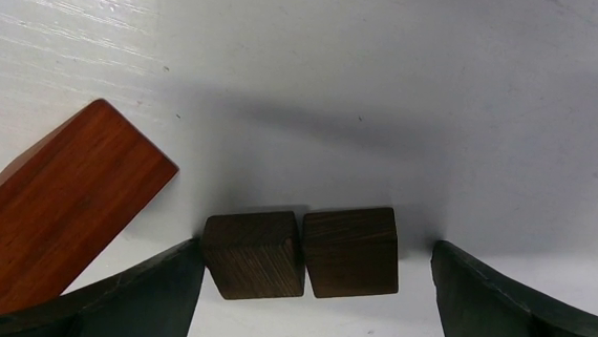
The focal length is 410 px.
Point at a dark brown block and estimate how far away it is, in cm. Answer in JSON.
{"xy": [349, 245], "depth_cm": 12.9}
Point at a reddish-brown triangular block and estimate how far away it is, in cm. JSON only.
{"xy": [65, 197], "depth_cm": 10.8}
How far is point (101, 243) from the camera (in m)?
0.11
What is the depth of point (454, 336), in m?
0.12
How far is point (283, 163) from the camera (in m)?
0.12
